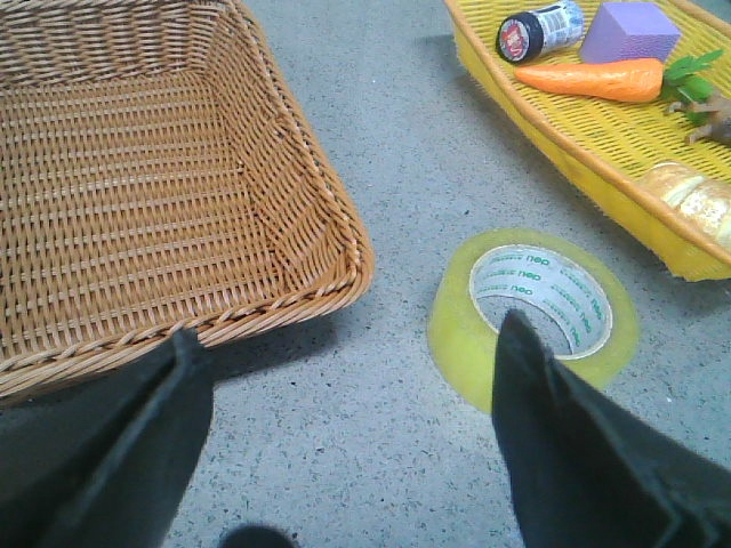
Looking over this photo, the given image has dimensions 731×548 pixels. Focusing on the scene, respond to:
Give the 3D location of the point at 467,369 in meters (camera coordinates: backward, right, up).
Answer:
(-0.306, 0.055, -0.066)

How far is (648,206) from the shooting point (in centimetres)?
35.8

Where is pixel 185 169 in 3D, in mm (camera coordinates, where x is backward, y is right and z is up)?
(-399, -128, 56)

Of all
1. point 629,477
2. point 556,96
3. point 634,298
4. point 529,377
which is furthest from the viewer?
point 556,96

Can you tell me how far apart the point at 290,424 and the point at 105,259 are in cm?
14.9

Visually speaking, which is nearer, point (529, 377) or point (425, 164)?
point (529, 377)

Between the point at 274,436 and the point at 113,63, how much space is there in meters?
0.339

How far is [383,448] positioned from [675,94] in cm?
46.2

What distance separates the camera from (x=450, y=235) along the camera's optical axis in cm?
41.1

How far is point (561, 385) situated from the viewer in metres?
0.088

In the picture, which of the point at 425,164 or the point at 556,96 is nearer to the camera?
the point at 425,164

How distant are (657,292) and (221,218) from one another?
0.306m

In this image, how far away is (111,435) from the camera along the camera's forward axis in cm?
7.6

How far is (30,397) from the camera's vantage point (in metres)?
0.280

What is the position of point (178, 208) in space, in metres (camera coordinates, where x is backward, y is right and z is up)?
(-0.373, -0.125, 0.027)

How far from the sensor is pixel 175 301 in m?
0.323

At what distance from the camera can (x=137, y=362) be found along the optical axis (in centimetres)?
9.3

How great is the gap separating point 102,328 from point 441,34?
48.5cm

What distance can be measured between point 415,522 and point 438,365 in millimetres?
88

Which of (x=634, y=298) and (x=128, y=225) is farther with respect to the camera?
(x=634, y=298)

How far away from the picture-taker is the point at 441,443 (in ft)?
0.984

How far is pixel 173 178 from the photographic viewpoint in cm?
39.1

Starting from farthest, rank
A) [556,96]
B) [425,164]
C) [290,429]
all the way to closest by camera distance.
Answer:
[556,96], [425,164], [290,429]
